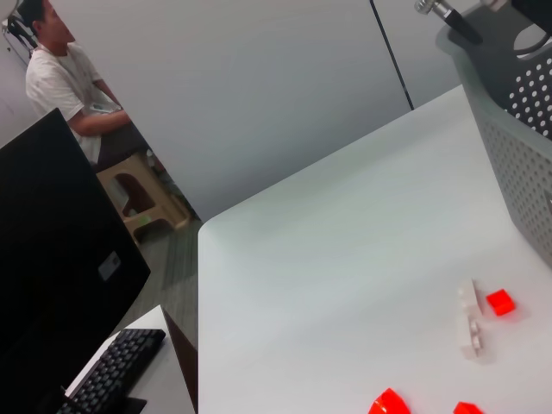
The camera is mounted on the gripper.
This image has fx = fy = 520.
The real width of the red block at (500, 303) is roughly seventeen millimetres.
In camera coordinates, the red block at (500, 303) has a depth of four hundred eleven millimetres.
